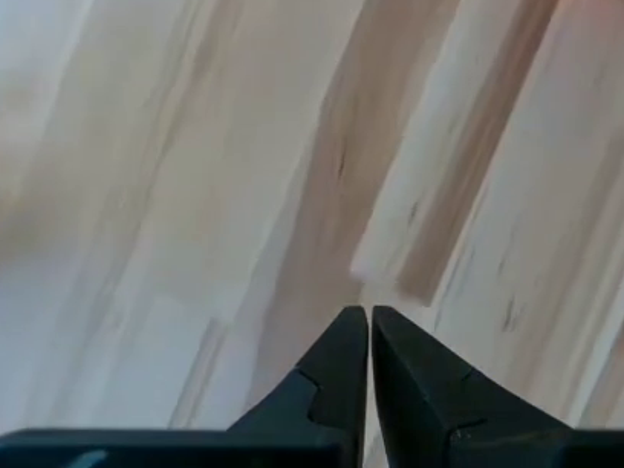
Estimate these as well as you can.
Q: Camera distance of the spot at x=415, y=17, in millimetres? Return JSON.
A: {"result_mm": 247}
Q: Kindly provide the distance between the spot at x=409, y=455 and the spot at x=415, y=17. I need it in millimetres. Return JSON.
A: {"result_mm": 225}
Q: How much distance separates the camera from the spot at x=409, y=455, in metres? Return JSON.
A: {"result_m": 0.077}
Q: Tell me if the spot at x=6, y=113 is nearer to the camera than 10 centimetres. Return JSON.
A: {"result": false}
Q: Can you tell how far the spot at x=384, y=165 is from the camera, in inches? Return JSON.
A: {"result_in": 9.8}
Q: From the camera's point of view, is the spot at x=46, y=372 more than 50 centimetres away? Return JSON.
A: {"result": false}
